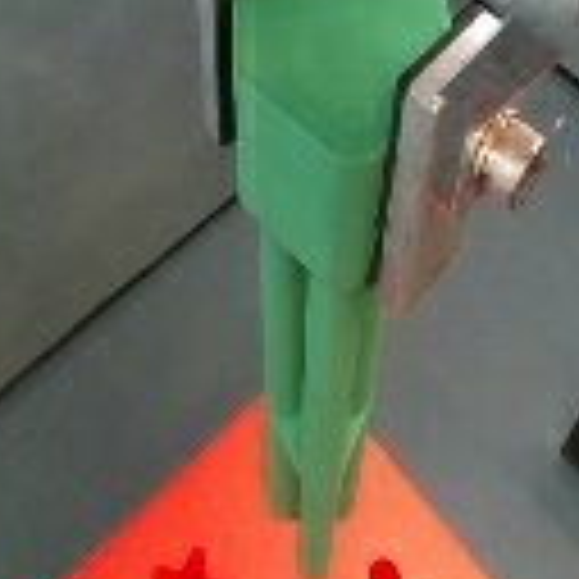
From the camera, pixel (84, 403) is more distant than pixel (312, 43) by 29.7 centimeters.
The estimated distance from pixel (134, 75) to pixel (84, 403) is 15.4 centimeters.
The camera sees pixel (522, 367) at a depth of 46.5 centimeters.
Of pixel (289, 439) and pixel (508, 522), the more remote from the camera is pixel (508, 522).
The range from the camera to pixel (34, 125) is 40.0 centimeters.
